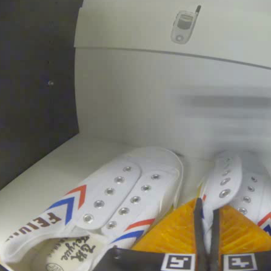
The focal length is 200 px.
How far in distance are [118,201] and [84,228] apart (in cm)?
4.3

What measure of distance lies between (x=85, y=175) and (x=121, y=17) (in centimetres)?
23.4

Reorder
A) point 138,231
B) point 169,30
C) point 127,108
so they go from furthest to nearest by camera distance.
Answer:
point 127,108 > point 169,30 > point 138,231

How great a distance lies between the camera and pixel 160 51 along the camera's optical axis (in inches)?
8.60

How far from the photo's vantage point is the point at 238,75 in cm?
19.1

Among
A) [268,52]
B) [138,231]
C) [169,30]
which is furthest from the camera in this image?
[169,30]

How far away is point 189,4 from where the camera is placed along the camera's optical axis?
0.18 metres

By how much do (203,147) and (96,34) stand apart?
0.773ft

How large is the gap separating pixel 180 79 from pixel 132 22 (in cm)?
10.7

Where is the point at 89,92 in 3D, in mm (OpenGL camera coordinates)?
(-74, 71, -294)

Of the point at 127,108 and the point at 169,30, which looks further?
the point at 127,108

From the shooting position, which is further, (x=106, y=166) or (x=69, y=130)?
(x=69, y=130)

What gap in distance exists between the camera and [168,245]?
88 mm

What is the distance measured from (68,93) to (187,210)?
10.06 inches

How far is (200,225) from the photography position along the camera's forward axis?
0.10 m

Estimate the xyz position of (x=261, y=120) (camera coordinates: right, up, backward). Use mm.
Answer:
(149, 20, -203)

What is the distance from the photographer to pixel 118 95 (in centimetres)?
27.3

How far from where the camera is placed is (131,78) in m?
0.25

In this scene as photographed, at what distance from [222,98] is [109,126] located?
17.4 cm

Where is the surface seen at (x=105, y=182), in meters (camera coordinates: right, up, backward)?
(-0.031, -0.050, -0.185)

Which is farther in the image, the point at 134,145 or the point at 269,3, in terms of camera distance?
the point at 134,145

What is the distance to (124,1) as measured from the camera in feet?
0.68

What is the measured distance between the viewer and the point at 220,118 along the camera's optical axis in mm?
226
